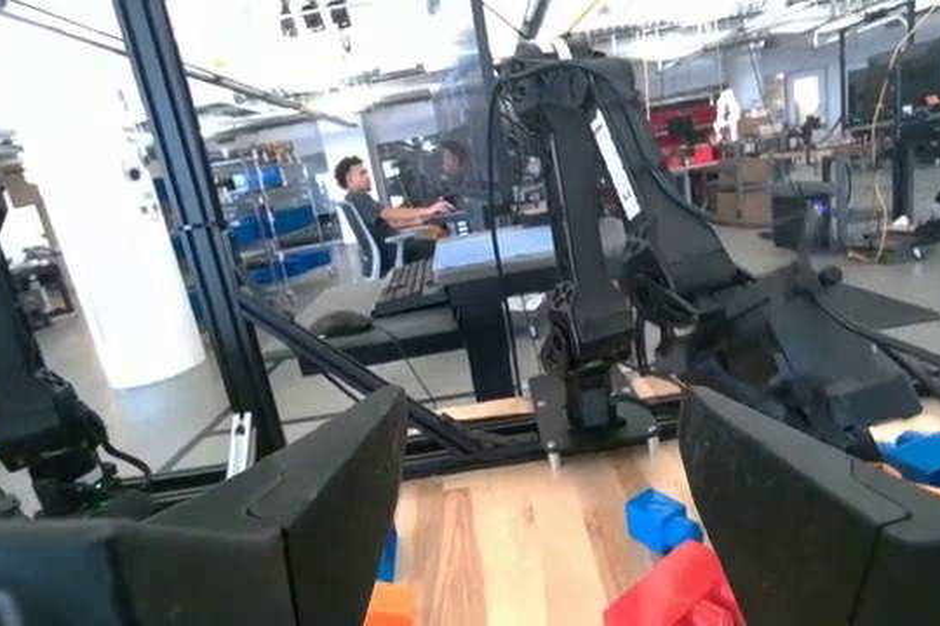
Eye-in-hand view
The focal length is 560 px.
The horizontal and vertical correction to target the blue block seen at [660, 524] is 12.2 cm right and 25.3 cm down.
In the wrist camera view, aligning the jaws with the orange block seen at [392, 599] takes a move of 8.4 cm left and 28.2 cm down.
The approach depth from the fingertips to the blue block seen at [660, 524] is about 25.9 cm.
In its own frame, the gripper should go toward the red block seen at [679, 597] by 11.0 cm right and 24.0 cm down.
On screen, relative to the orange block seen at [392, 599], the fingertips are higher.
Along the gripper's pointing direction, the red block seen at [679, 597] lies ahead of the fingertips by 17.6 cm.
